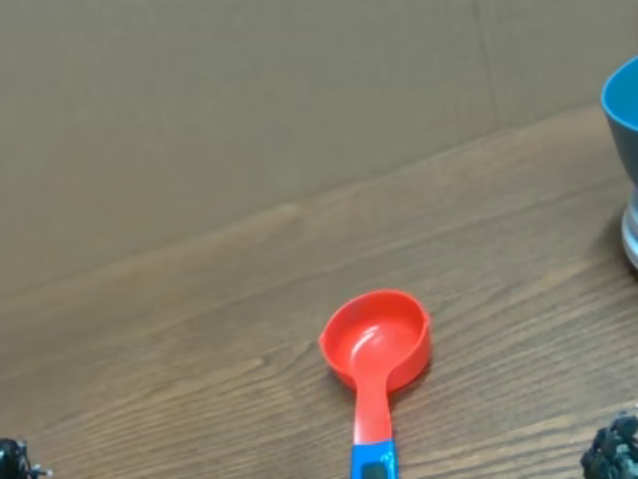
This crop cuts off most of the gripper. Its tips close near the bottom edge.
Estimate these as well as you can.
from the fingertips, is the orange-red scoop located at (374, 338) under 60 cm away
True or false? Answer: true
